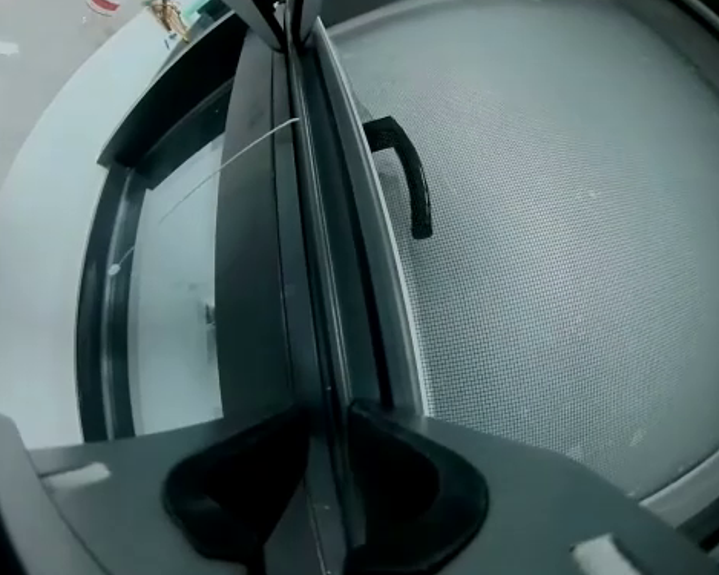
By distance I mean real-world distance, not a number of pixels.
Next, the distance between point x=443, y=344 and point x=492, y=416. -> about 2.5 inches
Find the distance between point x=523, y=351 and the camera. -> about 5.6 inches
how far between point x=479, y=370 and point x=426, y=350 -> about 1.5 inches
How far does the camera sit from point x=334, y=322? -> about 4.4 inches
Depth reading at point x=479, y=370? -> about 5.7 inches
